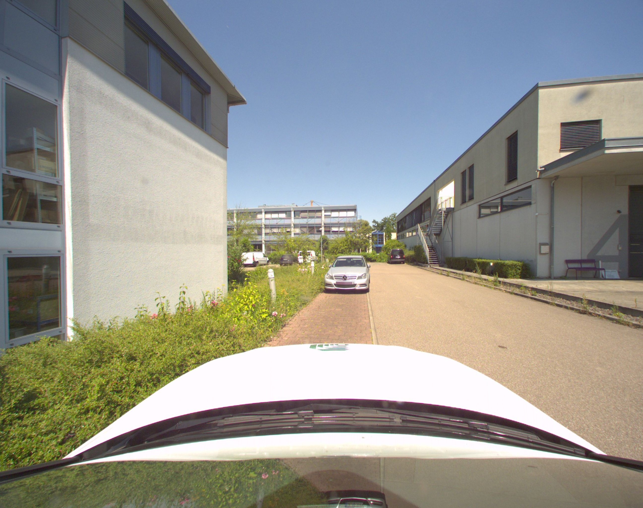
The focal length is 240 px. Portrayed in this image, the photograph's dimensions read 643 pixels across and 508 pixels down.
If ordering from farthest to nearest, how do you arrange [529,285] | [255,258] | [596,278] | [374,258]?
[374,258] > [255,258] > [596,278] > [529,285]

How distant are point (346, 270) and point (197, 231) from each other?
5.83m

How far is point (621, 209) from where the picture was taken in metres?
10.9

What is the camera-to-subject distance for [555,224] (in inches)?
448

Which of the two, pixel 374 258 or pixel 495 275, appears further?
pixel 374 258

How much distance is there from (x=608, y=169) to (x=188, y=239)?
17.3 meters

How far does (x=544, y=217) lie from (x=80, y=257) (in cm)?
1710

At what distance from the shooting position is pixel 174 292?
26.4 feet

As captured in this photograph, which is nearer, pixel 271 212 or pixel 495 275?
pixel 495 275

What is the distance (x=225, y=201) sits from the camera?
10.8m

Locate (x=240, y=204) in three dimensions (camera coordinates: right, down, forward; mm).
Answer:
(-14712, -8235, 41456)

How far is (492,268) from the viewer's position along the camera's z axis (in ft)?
43.8

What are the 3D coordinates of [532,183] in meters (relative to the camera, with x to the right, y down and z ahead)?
(10.11, -3.33, 11.78)

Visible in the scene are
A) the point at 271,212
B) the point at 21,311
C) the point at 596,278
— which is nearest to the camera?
the point at 21,311

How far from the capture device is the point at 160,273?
7.51 meters

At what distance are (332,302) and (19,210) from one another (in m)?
7.44

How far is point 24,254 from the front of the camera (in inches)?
185

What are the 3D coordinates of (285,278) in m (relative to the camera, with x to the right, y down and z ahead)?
(-1.65, 1.05, 9.81)

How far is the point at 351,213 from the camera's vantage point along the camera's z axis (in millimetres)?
45464

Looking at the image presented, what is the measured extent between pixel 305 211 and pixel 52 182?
42374mm

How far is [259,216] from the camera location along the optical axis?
4821cm

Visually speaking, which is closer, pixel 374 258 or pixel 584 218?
pixel 584 218

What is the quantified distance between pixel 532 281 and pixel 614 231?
15.5 ft
